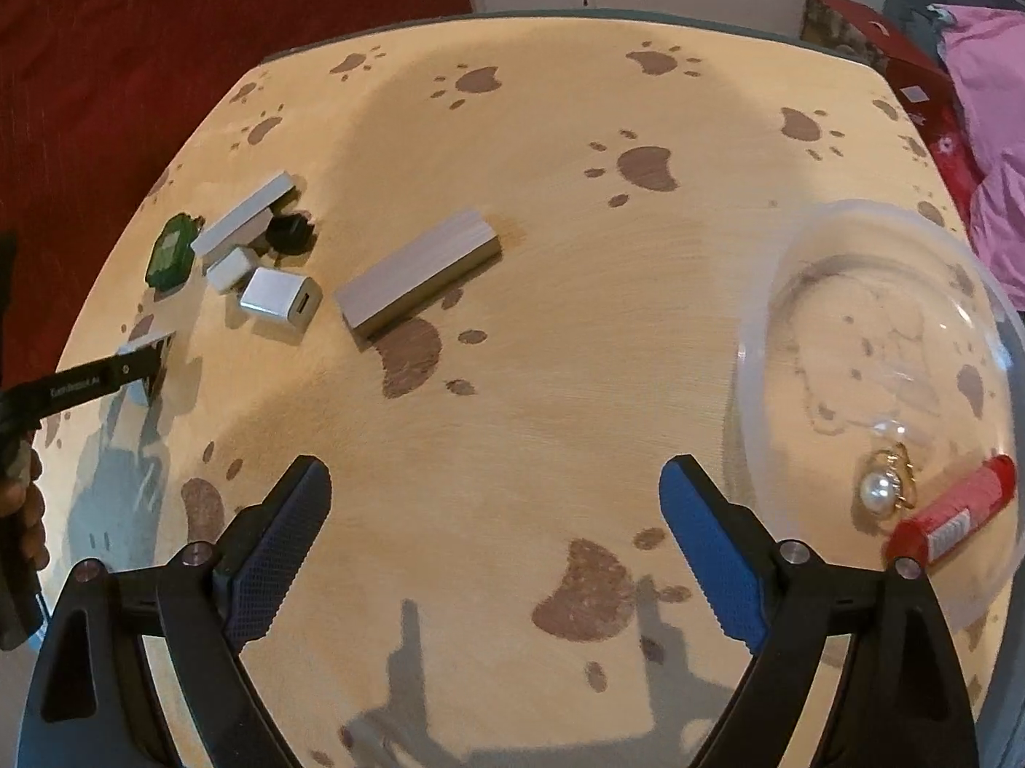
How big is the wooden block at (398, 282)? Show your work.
Real size ≈ 8.8 cm
Endpoints: (345, 317), (488, 225)
Size in the image = √((488 - 345)² + (317 - 225)²) = 170 px
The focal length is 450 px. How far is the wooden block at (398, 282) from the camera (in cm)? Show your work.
Depth = focal length · real size / size in the image = 450 · 8.8 / 170 = 23.3 cm
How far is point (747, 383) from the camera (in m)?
0.154
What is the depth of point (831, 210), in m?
0.180
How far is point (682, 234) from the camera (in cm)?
22.6
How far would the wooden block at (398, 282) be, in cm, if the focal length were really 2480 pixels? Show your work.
Depth = focal length · real size / size in the image = 2480 · 8.8 / 170 = 128.4 cm
